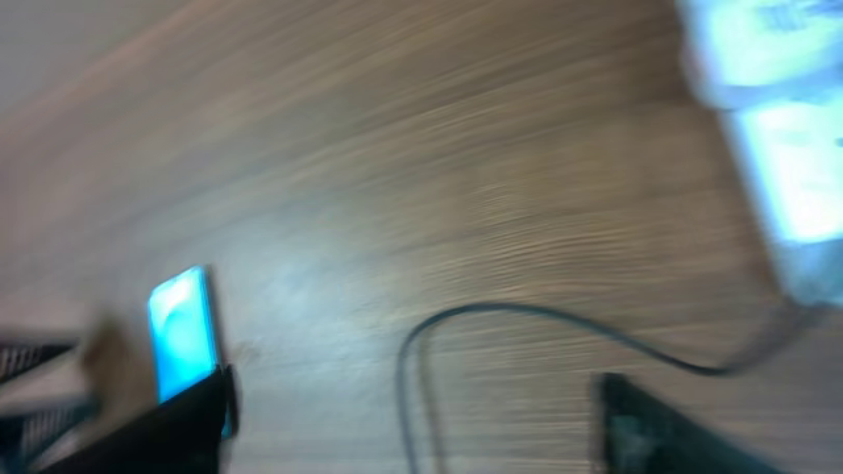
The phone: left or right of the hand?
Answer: left
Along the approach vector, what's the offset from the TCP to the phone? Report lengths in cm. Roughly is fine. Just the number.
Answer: 21
